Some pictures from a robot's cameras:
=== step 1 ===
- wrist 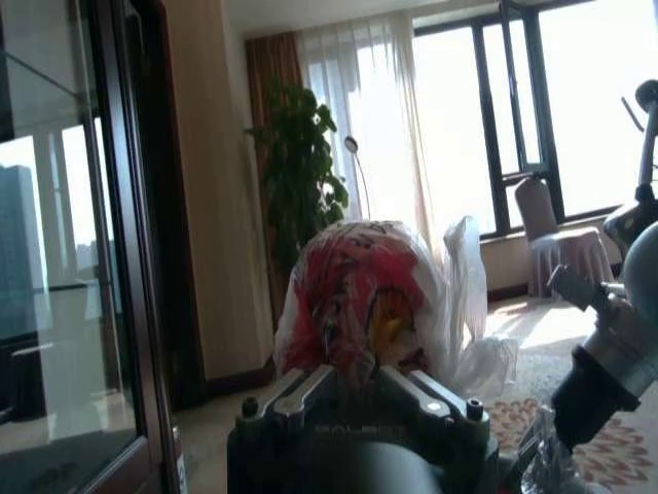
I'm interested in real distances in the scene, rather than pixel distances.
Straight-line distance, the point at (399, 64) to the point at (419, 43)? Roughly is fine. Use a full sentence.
The estimated distance from the point at (419, 43) to the point at (399, 64) is 0.4 meters.
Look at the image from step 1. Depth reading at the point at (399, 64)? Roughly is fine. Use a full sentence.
The point at (399, 64) has a depth from the camera of 3.4 meters.
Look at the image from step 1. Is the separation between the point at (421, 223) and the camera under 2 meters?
Nope
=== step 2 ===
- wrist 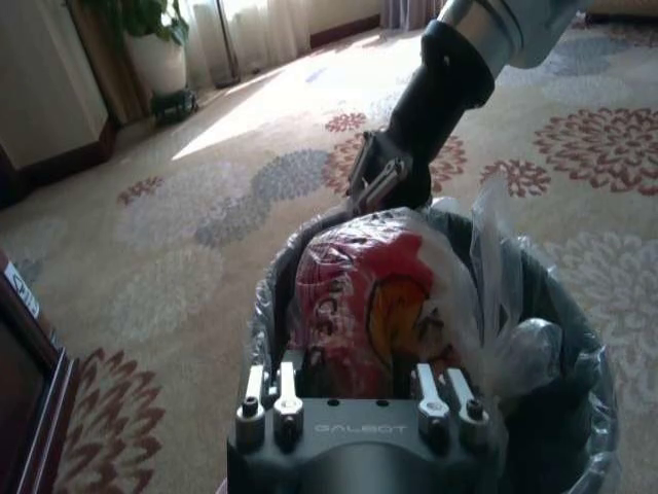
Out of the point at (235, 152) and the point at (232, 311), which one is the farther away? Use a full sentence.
Between the point at (235, 152) and the point at (232, 311), the more distant from the lens is the point at (235, 152).
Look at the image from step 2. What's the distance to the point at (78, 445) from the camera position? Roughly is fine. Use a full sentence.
Seen from the camera, the point at (78, 445) lies at a depth of 0.7 meters.
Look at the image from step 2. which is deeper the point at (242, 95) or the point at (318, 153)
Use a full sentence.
Measured from the camera, the farther of the point at (242, 95) and the point at (318, 153) is the point at (242, 95).
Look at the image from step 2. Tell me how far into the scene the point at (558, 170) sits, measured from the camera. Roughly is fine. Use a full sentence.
The point at (558, 170) lies at roughly 1.1 meters from the camera.
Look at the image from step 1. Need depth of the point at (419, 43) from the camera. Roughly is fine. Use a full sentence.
The z-distance from the camera to the point at (419, 43) is 3.6 meters.
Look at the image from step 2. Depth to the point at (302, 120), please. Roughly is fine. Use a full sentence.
The point at (302, 120) appears at a camera distance of 1.8 meters.
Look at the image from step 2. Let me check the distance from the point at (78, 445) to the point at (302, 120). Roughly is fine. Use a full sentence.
Measured point to point, the point at (78, 445) and the point at (302, 120) are 1.5 meters apart.
